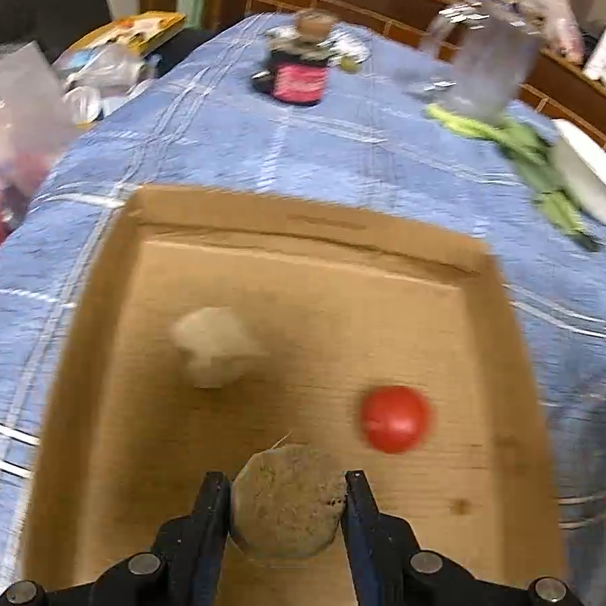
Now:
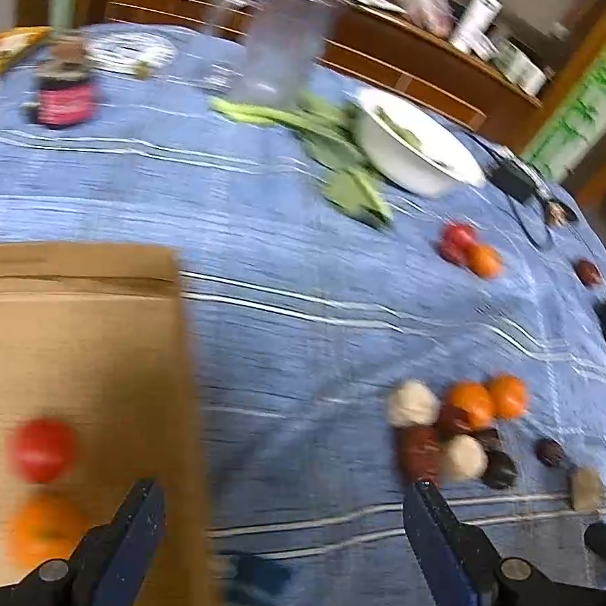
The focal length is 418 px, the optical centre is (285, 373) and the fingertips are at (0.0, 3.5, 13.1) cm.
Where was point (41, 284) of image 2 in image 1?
[343, 252]
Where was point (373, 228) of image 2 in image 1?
[584, 249]
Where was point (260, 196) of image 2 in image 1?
[497, 206]
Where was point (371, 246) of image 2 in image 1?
[583, 265]
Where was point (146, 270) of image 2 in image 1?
[460, 257]
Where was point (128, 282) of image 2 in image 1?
[431, 266]
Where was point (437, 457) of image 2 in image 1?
out of view
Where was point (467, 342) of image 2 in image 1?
out of view
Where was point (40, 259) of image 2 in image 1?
[359, 225]
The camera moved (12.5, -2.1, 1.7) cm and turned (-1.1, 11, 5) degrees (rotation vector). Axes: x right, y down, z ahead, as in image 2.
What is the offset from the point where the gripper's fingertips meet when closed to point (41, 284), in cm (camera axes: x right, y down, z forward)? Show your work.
Same point in image 1: (343, 252)
Lens distortion: too large to triangulate
Estimated depth ≈ 20.7 cm
Right of the camera ≈ -14.0 cm
Down from the camera ≈ -5.2 cm
From the fingertips = (right, down, depth) − fingertips = (-14.0, -5.2, 20.7) − (0.0, 3.5, 13.1) = (-14.0, -8.7, 7.6) cm
Would the fingertips close on that exact spot? no
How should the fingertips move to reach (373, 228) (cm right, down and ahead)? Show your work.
Same point in image 1: (584, 249)
Lens distortion: too large to triangulate
Estimated depth ≈ 31.5 cm
Right of the camera ≈ 7.1 cm
Down from the camera ≈ -11.6 cm
From the fingertips = (right, down, depth) − fingertips = (7.1, -11.6, 31.5) − (0.0, 3.5, 13.1) = (7.1, -15.1, 18.4) cm
Would the fingertips close on that exact spot? no
